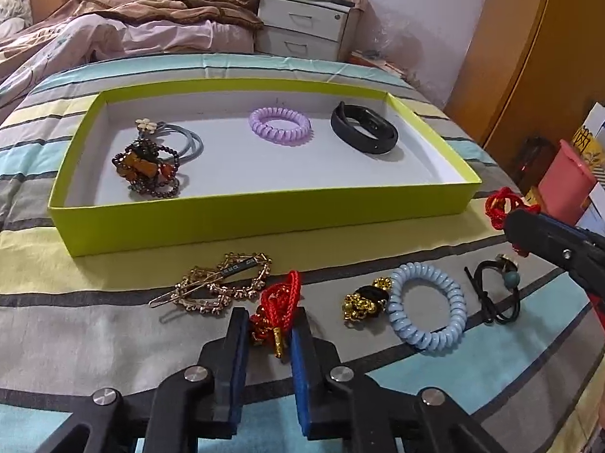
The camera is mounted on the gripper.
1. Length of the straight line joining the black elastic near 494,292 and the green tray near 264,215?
16.3 centimetres.
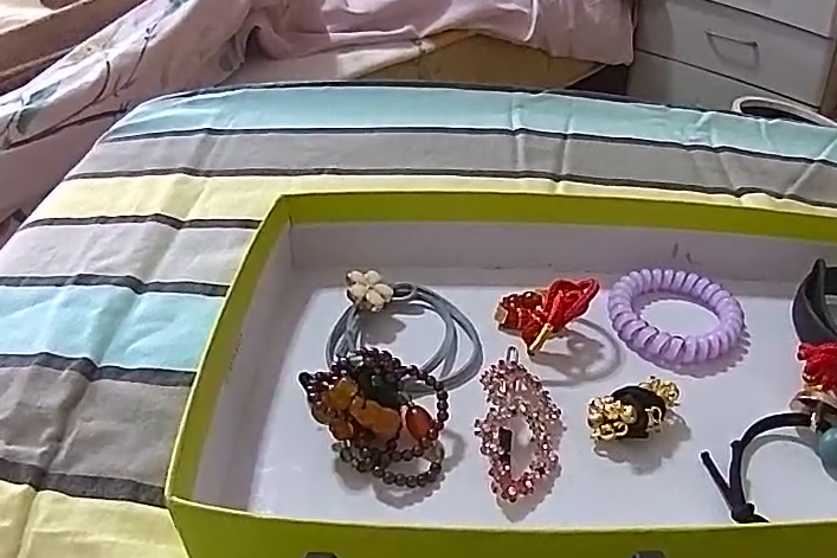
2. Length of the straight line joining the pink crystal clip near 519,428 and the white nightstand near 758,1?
121.6 centimetres.
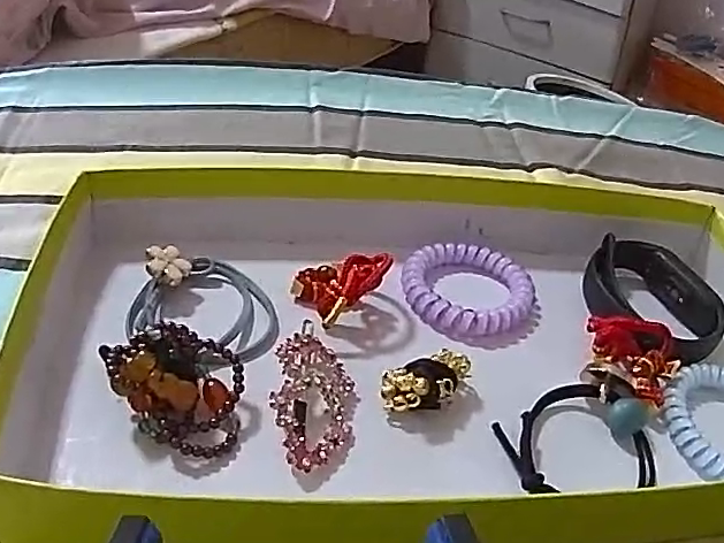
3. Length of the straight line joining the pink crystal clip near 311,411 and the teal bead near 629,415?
10.3 centimetres.
